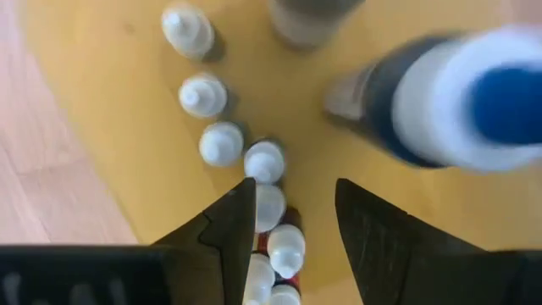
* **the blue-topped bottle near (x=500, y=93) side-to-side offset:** 2.9 centimeters to the right
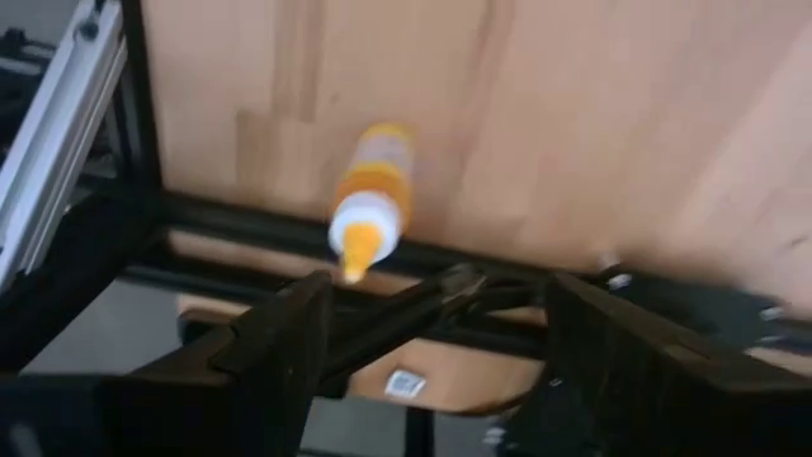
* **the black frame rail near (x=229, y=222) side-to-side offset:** 12.8 centimeters to the left
